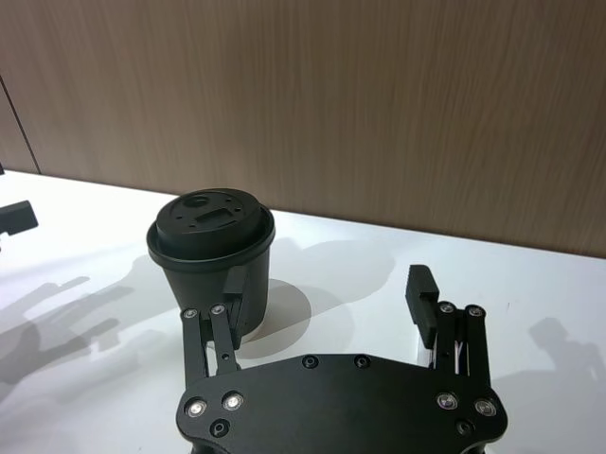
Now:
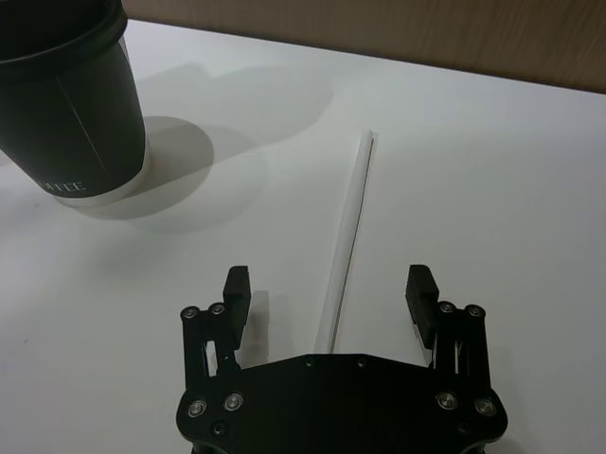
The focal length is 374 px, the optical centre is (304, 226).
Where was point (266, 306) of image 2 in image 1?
hidden
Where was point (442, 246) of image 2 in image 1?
[500, 385]
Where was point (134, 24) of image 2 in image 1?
hidden
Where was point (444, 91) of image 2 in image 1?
[481, 257]
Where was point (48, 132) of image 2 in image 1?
[222, 298]
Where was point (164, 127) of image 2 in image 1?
[270, 287]
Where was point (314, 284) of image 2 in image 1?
hidden
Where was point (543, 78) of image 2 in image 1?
[558, 246]
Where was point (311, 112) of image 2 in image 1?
[379, 275]
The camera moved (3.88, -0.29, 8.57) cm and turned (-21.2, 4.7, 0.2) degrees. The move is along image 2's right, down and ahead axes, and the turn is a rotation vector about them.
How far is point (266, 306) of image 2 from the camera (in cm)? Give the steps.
Same point in image 1: hidden, so can't triangulate
Estimated depth ≈ 18.9 cm
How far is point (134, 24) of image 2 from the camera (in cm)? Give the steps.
Same point in image 1: hidden, so can't triangulate
Estimated depth ≈ 35.9 cm
